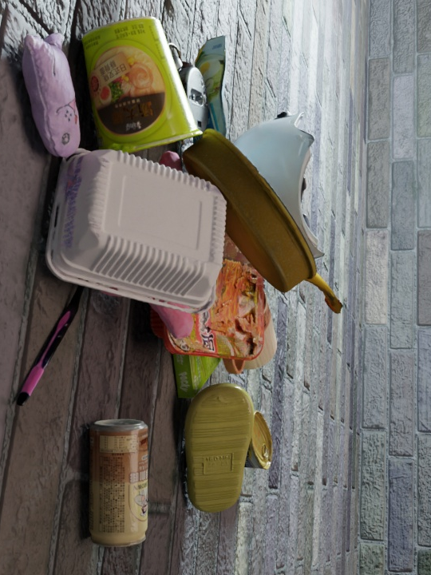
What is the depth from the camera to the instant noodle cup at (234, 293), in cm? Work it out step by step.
Edge pixels: (253, 267), (170, 353)
Real span across the line of sight ≈ 14.7 cm
Span in pixels = √((253 − 170)² + (353 − 267)²) = 120 px
Focal length ≈ 730 px
Depth = focal length × real span ÷ span in pixels = 730 × 14.7 ÷ 120 = 89.4 cm
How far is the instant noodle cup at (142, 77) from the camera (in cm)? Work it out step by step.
Edge pixels: (122, 20), (152, 147)
Real span across the line of sight ≈ 13.1 cm
Span in pixels = √((152 − 122)² + (147 − 20)²) = 130 px
Depth = focal length × real span ÷ span in pixels = 730 × 13.1 ÷ 130 = 73.6 cm
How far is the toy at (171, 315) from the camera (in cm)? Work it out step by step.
Edge pixels: (181, 160), (168, 332)
Real span across the line of sight ≈ 18.1 cm
Span in pixels = √((181 − 168)² + (332 − 160)²) = 172 px
Depth = focal length × real span ÷ span in pixels = 730 × 18.1 ÷ 172 = 76.8 cm
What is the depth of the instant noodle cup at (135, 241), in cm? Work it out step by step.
Edge pixels: (52, 206), (223, 250)
Real span across the line of sight ≈ 16.5 cm
Span in pixels = √((223 − 52)² + (250 − 206)²) = 177 px
Depth = focal length × real span ÷ span in pixels = 730 × 16.5 ÷ 177 = 68.1 cm
